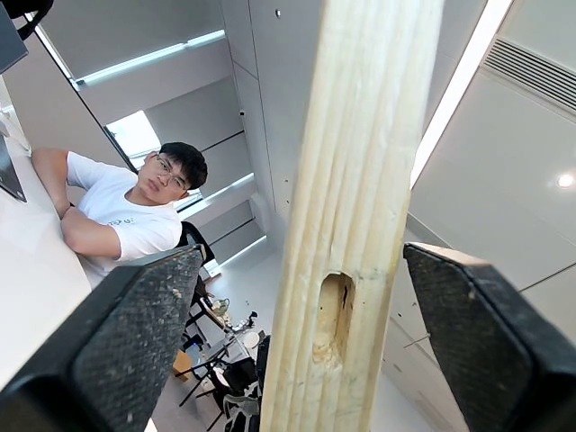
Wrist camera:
Prompt: What's the distance to the point at column 22, row 328 from the camera position? Measure in inches. No need to be exact. Tell me briefly.
Response: The camera is 17 in from the point at column 22, row 328.

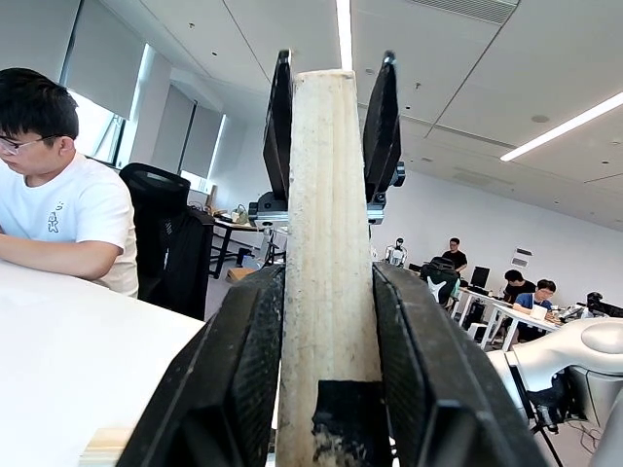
Prompt: What's the distance to the point at column 308, row 98 from the camera position? Measure in inches. No need to be exact. Tell me briefly.
Response: The camera is 5 in from the point at column 308, row 98.

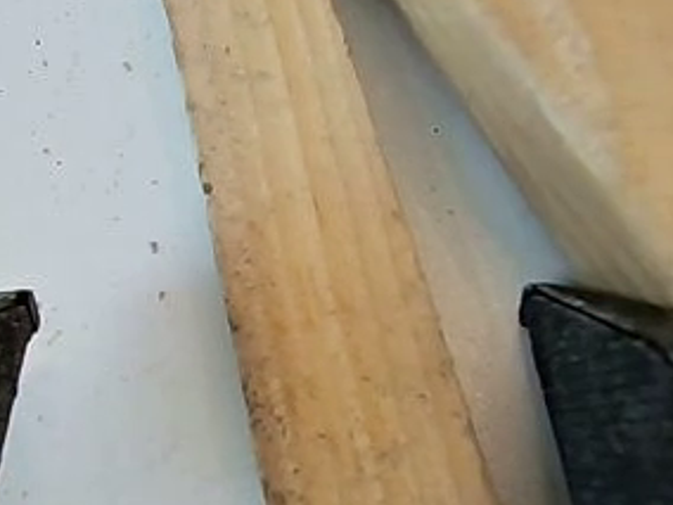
Prompt: What's the distance to the crossbar at column 321, row 359 from the camera position? Measure in inches. No need to be exact. Tell me briefly.
Response: The camera is 3 in from the crossbar at column 321, row 359.

